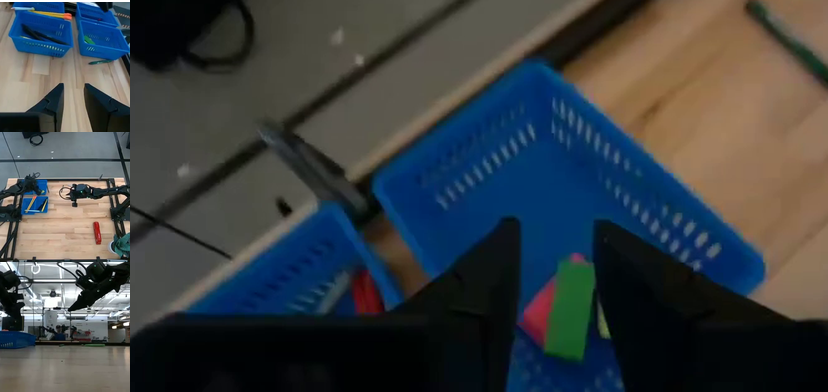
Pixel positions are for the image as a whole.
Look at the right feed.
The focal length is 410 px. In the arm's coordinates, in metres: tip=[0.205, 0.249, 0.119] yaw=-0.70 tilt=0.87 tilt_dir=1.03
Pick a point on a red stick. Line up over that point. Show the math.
Red stick: pixel (362, 295)
Going straight down, the gripper lands at: (588, 312)
Offset right in the picture ≈ -0.126 m
Offset up in the picture ≈ 0.013 m
Picture right, in the arm's axes = (cos(yaw), sin(yaw)) = (cos(-0.70), sin(-0.70)) = (0.765, -0.644)
Picture up, in the arm's axes = (-sin(yaw), cos(yaw)) = (0.644, 0.765)
Move = offset right · picture right + offset up · picture up = -0.126 · (0.765, -0.644) + 0.013 · (0.644, 0.765) = (-0.088, 0.091) m
Target = tip + move = (0.205, 0.249) + (-0.088, 0.091) = (0.117, 0.340) m
Distance to move = √((-0.088)² + 0.091²) = 0.127 m
Lined up before the move (within 0.02 m)? 0.127 ≥ 0.02, so no
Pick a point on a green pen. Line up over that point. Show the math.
Green pen: pixel (795, 45)
Going straight down, the gripper lands at: (588, 312)
Offset right in the picture ≈ 0.147 m
Offset up in the picture ≈ 0.163 m
Picture right, in the arm's axes = (cos(yaw), sin(yaw)) = (cos(-0.70), sin(-0.70)) = (0.765, -0.644)
Picture up, in the arm's axes = (-sin(yaw), cos(yaw)) = (0.644, 0.765)
Move = offset right · picture right + offset up · picture up = 0.147 · (0.765, -0.644) + 0.163 · (0.644, 0.765) = (0.217, 0.030) m
Target = tip + move = (0.205, 0.249) + (0.217, 0.030) = (0.422, 0.279) m
Distance to move = √(0.217² + 0.030²) = 0.219 m
Lined up before the move (within 0.02 m)? 0.219 ≥ 0.02, so no
